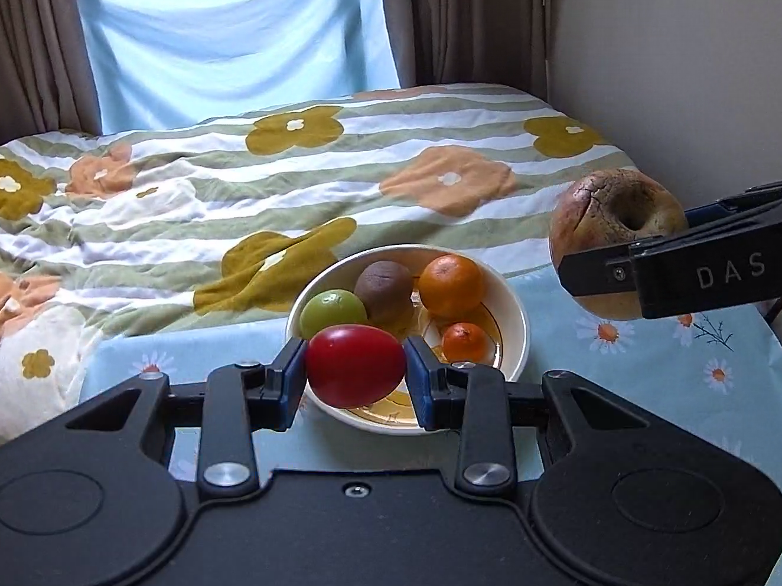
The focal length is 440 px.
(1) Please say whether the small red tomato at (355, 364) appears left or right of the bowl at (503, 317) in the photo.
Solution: left
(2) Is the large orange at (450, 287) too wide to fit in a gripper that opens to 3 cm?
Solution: yes
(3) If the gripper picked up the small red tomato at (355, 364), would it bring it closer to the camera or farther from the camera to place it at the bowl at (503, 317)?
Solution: farther
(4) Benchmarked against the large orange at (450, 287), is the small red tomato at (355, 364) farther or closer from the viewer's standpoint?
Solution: closer
